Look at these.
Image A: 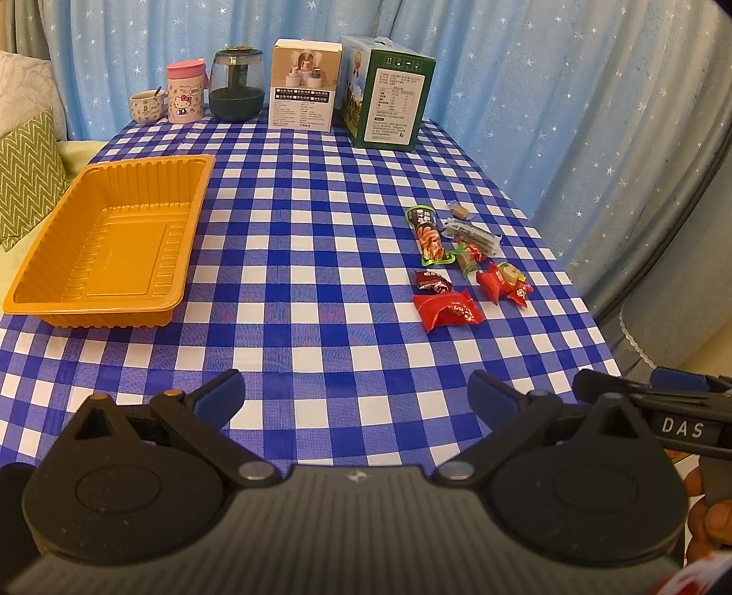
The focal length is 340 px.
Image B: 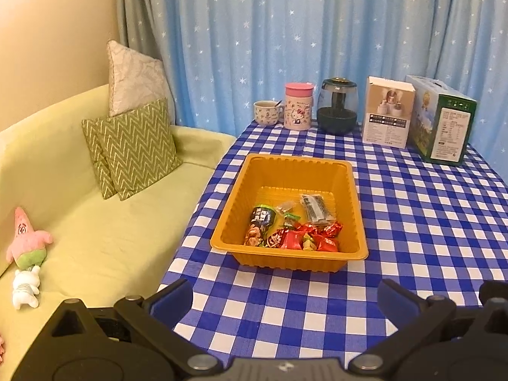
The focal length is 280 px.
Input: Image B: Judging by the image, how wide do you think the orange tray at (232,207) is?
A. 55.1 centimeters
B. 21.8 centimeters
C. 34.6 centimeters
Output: B
